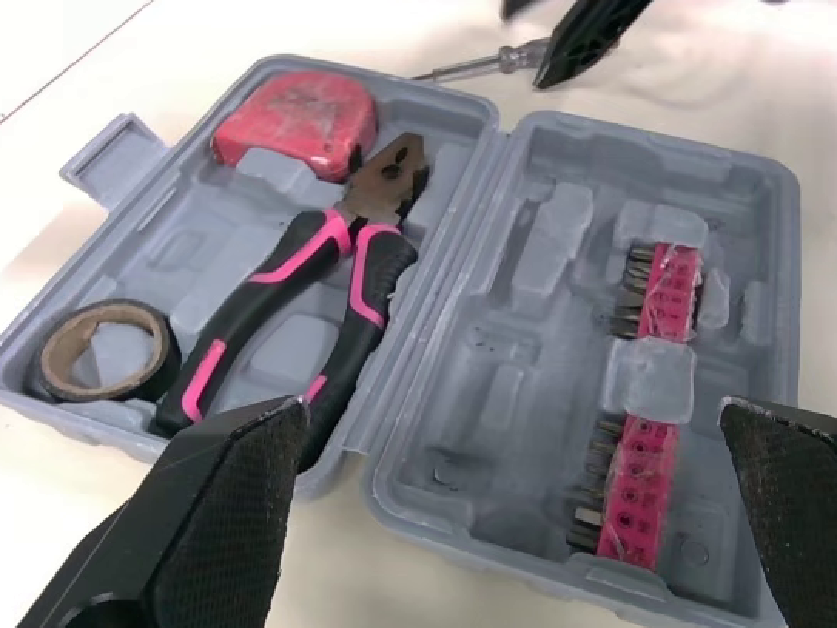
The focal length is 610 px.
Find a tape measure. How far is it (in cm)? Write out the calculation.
Pixel: (296, 125)
Opposite edges: (233, 111), (376, 134)
Apparent span = sqrt((376 - 233)**2 + (134 - 111)**2) = 145 px
Actual span ~ 6.2 cm
Distance from the camera = focal length * actual span / apparent span = 610 * 6.2 / 145 = 26.1 cm
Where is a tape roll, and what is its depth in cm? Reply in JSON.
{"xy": [102, 349], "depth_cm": 20.3}
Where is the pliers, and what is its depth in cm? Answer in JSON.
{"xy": [375, 281], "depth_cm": 21.6}
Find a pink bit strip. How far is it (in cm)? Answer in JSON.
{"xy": [637, 491], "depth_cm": 17.7}
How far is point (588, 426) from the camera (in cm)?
19.4
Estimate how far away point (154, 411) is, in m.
0.191
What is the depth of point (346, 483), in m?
0.184
